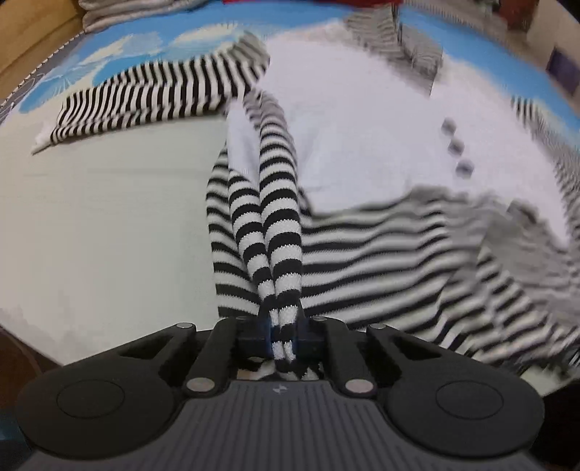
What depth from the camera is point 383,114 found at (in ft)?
0.937

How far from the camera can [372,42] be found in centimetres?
38.3

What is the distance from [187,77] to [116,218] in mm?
225

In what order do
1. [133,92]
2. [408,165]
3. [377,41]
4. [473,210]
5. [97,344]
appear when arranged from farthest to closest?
[377,41] > [133,92] > [408,165] > [473,210] > [97,344]

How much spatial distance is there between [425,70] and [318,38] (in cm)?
21.0

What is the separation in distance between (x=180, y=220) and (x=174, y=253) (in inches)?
1.21

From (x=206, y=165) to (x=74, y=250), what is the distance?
0.158 m

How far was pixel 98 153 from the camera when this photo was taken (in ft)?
0.868

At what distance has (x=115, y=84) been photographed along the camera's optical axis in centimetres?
30.6

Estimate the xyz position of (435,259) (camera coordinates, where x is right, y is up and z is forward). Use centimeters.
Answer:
(11.2, -1.4, 17.6)

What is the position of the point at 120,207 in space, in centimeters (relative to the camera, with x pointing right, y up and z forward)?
(-15.6, 3.2, 22.4)

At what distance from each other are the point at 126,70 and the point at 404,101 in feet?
1.432

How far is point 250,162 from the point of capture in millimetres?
198

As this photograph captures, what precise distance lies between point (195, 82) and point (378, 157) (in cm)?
25.3

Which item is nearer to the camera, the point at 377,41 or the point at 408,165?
the point at 408,165

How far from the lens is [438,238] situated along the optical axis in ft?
0.609

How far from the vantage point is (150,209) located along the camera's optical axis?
0.222 m

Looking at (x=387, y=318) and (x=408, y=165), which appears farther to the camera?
(x=408, y=165)

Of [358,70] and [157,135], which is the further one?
[358,70]

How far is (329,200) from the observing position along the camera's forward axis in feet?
0.706

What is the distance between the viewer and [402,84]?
0.333 m

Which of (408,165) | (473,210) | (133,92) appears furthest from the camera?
(133,92)

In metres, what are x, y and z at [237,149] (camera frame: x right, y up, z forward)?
(-0.038, 0.074, 0.208)
